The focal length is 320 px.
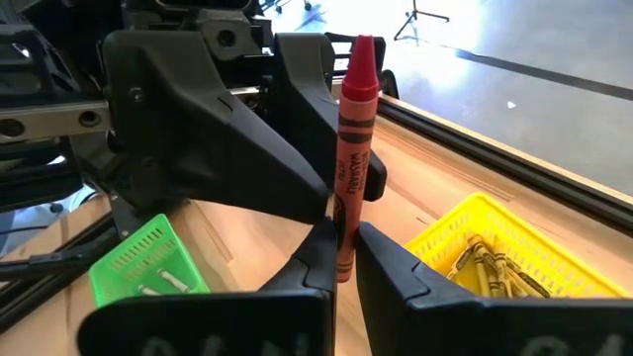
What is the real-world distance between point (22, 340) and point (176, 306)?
607 millimetres

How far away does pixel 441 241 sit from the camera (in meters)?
0.313

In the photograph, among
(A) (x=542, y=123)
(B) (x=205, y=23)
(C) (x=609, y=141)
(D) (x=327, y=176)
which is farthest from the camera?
(A) (x=542, y=123)

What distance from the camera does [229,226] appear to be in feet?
1.516

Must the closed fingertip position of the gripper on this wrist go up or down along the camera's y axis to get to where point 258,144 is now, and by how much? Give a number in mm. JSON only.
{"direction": "up", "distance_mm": 27}

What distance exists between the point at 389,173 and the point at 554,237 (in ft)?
0.641

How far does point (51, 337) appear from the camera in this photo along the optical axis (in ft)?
1.410

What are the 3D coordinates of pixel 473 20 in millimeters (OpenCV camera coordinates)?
(1055, -1107, 2230)

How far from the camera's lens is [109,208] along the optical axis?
577 millimetres

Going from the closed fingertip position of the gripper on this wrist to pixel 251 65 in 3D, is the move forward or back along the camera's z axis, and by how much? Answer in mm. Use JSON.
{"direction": "forward", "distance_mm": 34}

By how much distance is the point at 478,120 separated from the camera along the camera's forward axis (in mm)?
1624

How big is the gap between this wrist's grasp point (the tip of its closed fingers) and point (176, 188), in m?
0.065

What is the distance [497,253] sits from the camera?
30.3 centimetres

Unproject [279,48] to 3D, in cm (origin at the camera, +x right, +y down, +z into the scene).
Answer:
(-1.7, -5.1, 12.6)

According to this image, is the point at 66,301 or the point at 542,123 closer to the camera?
the point at 66,301

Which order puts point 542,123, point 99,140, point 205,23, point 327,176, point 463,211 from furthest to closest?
point 542,123
point 99,140
point 463,211
point 205,23
point 327,176

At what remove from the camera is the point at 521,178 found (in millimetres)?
363

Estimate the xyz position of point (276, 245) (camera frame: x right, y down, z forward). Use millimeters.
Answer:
(-60, 87, 416)

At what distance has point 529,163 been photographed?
0.362 metres

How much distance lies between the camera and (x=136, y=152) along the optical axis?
109 millimetres

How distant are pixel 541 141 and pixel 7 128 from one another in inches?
67.49

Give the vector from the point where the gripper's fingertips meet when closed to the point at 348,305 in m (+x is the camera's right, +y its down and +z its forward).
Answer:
(0.017, 0.115, 0.228)

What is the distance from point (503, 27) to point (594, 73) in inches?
27.22

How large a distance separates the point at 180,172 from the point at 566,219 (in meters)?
0.369

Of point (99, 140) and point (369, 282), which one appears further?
point (99, 140)

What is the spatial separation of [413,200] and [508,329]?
37.1cm

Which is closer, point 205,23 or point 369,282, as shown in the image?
point 369,282
